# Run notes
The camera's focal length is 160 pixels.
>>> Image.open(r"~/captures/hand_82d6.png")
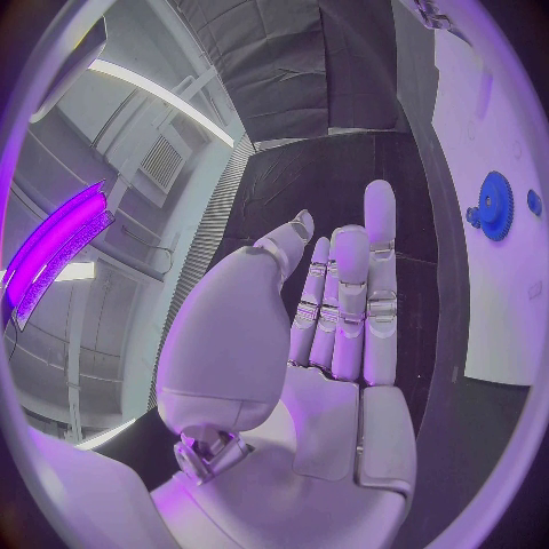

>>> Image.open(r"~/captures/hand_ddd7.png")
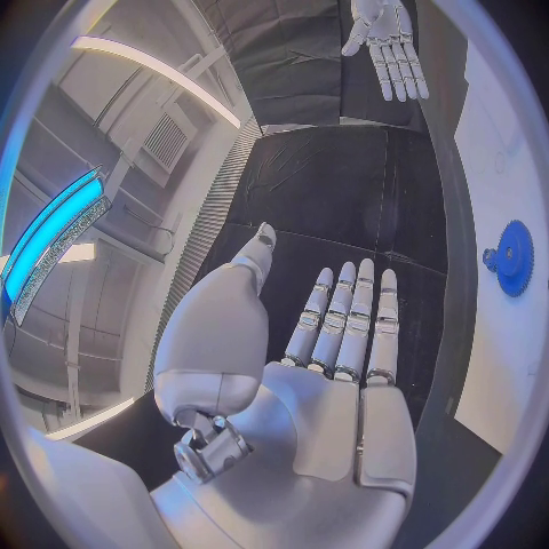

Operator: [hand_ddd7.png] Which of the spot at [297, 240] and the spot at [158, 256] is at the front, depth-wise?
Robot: spot at [297, 240]
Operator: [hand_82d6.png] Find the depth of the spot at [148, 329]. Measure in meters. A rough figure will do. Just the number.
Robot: 1.3
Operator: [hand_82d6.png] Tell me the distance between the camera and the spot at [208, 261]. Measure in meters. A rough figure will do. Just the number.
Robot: 1.4
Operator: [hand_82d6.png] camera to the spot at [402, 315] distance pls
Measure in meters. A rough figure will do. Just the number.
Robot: 0.6
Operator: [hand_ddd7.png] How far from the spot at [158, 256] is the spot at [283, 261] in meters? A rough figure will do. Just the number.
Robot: 1.5
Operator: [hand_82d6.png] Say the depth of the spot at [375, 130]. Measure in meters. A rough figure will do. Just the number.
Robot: 0.8
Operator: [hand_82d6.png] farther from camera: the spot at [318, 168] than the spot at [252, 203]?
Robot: No
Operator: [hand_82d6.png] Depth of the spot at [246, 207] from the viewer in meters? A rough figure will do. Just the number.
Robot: 1.3
